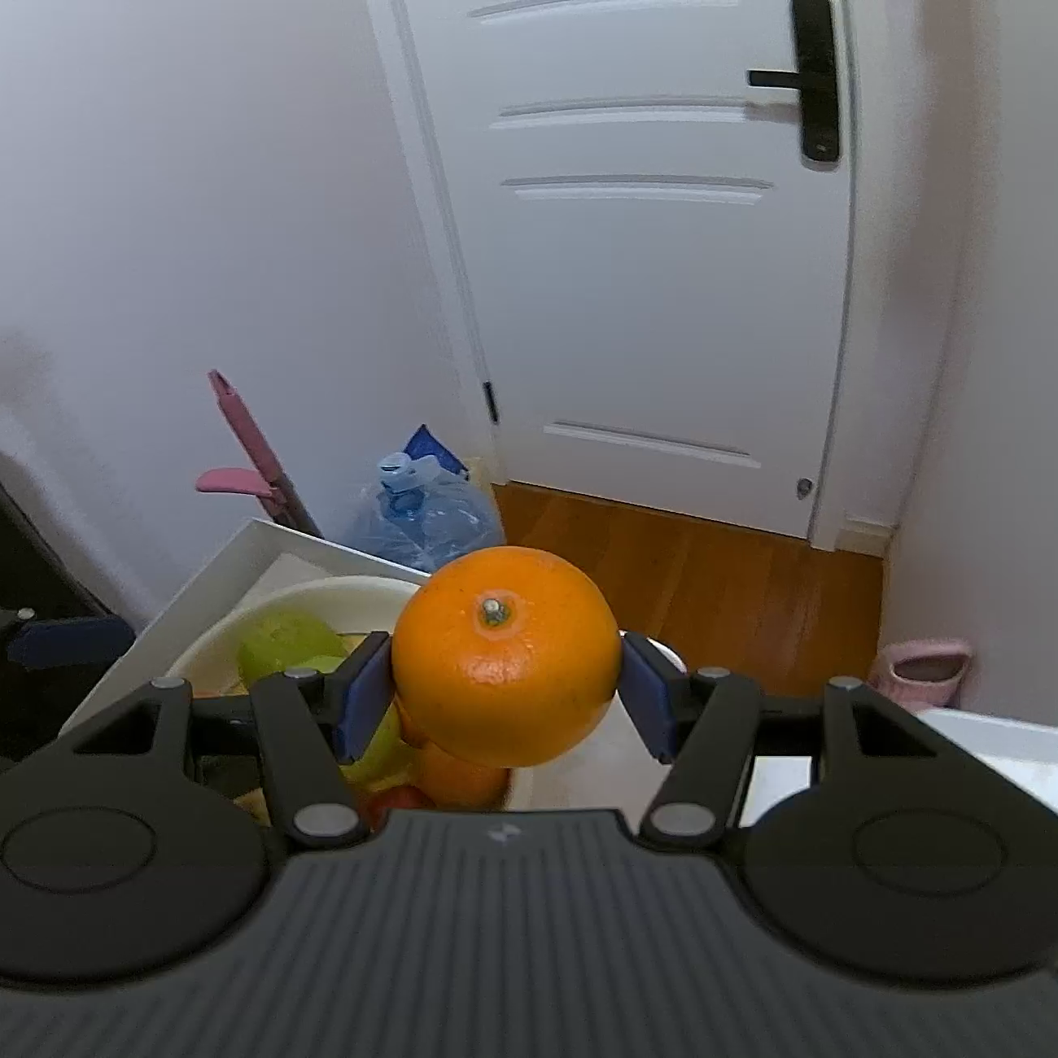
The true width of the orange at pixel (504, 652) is 4.9 cm.
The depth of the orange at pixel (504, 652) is 11.9 cm.
